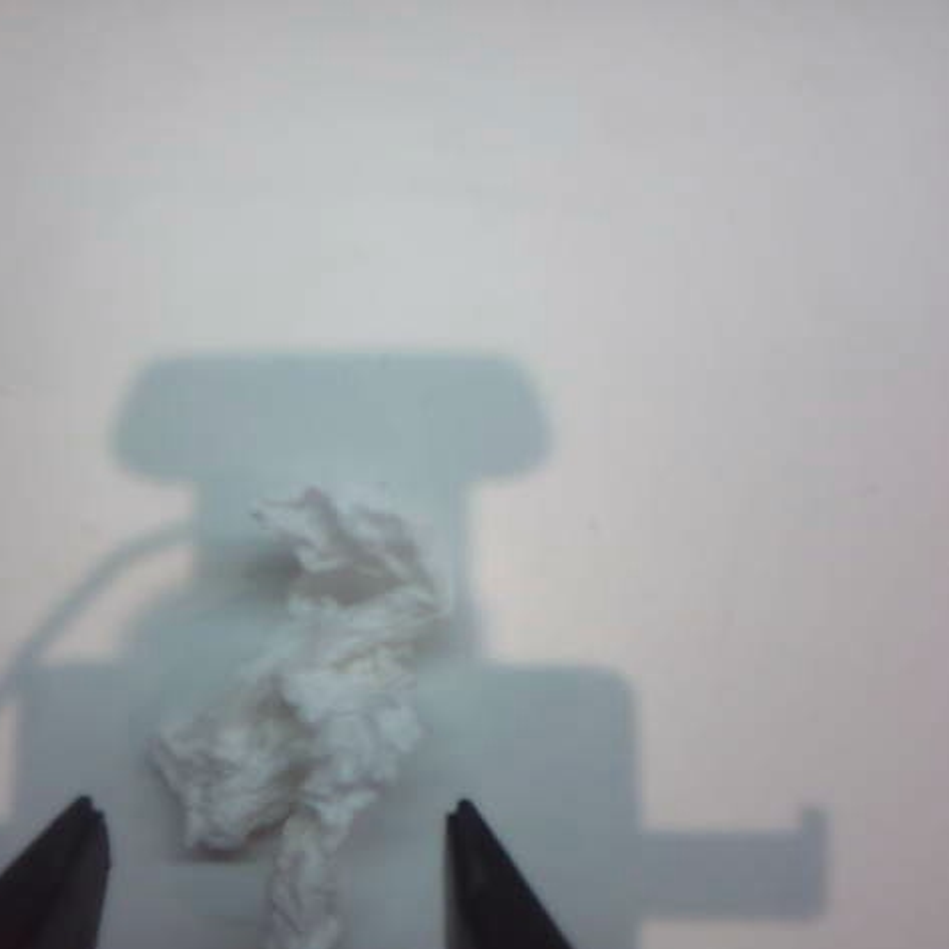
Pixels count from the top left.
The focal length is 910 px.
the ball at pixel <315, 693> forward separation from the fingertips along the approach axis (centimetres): 6.2
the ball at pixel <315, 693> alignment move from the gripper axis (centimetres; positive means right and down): (-0.1, 4.2)
